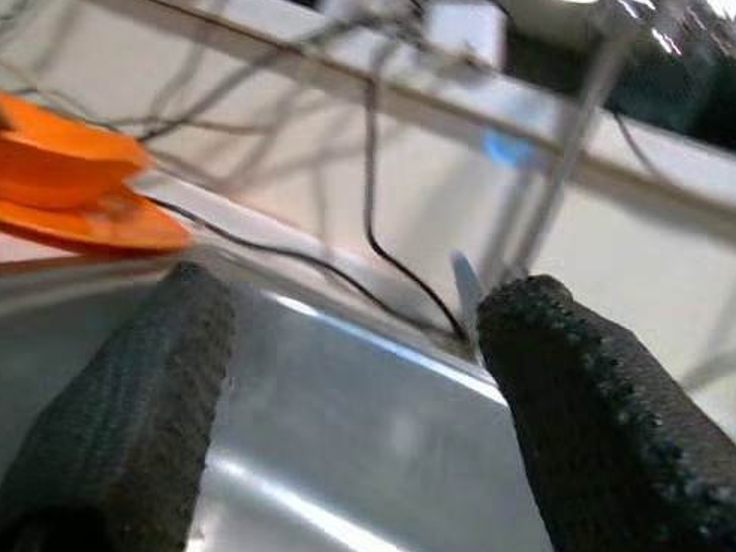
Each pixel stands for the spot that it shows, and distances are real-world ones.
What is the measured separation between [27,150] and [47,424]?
1.214 feet

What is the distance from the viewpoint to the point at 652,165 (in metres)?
0.50

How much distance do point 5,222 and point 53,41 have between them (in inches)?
14.87

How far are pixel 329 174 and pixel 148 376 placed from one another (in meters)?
0.53

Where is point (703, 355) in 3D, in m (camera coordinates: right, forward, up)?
(0.288, 0.537, -0.068)

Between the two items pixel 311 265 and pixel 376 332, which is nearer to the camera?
pixel 376 332

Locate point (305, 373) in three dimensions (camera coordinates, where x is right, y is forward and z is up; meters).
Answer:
(-0.052, 0.489, -0.079)

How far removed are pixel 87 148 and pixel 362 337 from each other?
0.29 metres

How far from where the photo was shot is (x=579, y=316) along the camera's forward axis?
0.09m

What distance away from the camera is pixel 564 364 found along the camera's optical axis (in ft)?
0.26

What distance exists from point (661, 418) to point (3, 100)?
1.834 ft

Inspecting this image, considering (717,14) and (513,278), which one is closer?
(717,14)

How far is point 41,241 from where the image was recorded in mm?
361

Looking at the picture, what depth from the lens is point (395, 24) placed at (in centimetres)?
54.3

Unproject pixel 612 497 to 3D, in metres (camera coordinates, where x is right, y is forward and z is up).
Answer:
(0.027, 0.068, -0.024)

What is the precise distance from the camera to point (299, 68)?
56.9 centimetres

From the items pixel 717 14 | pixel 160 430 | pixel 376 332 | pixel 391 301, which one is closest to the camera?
pixel 160 430

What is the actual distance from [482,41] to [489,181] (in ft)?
0.41

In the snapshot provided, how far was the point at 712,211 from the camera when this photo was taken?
0.51 metres

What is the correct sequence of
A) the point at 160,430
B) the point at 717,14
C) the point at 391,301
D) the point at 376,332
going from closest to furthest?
the point at 160,430, the point at 717,14, the point at 376,332, the point at 391,301

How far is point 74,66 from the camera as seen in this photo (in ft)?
2.05

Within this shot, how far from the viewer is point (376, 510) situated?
19.31 inches

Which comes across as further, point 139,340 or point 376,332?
point 376,332
